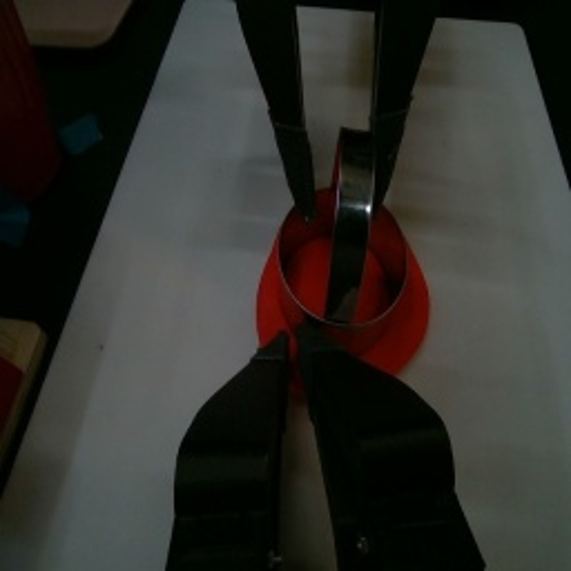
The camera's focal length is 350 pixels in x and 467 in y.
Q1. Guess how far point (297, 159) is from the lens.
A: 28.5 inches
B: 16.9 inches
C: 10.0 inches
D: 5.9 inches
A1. D

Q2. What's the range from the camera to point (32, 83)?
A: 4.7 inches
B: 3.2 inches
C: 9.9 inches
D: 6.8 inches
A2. D

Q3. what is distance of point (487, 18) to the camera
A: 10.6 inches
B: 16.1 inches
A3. A

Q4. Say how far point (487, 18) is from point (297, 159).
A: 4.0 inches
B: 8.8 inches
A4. B

